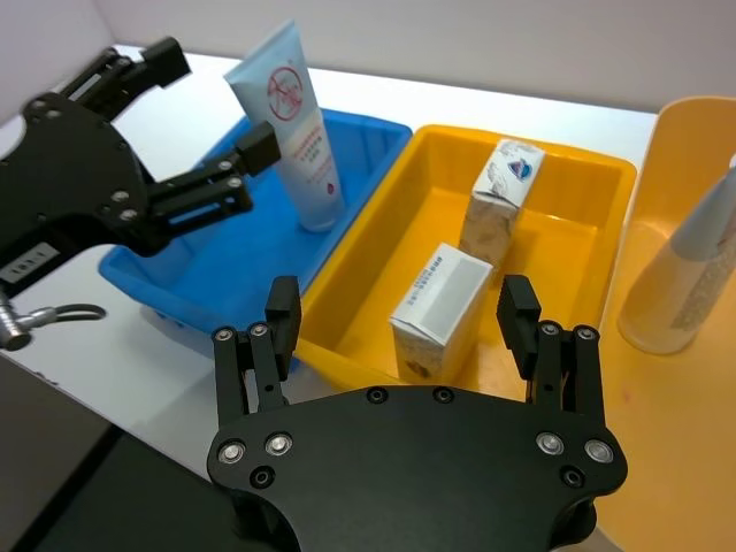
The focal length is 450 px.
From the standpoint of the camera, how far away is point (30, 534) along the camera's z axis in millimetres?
914

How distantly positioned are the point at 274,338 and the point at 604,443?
0.105 metres

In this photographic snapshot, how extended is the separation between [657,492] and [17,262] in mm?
348

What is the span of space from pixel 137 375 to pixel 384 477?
35.2cm

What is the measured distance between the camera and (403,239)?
16.06 inches

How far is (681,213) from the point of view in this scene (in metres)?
0.359

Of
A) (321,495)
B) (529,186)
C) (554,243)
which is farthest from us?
(554,243)

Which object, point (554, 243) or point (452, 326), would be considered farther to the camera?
point (554, 243)

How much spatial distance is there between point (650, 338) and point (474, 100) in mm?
322

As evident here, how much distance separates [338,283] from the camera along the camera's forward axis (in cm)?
32.8

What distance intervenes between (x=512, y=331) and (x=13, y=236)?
0.602 feet

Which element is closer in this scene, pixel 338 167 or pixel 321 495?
pixel 321 495

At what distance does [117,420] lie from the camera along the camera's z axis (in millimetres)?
363

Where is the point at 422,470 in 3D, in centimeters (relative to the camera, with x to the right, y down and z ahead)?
(1.2, 4.5, 10.4)

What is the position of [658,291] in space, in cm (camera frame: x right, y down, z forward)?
(17.5, 1.0, 27.2)

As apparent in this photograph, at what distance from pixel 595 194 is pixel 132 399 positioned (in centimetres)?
41.3

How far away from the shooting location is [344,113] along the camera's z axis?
43.4 centimetres

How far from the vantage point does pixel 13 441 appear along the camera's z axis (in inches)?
32.69

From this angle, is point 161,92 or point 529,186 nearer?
point 529,186

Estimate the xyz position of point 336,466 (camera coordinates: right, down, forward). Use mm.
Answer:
(-8, 45, 106)

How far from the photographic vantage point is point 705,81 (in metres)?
0.393

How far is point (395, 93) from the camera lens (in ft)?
1.784

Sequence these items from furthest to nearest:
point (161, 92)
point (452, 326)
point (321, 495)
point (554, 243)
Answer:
point (161, 92) > point (554, 243) > point (452, 326) > point (321, 495)
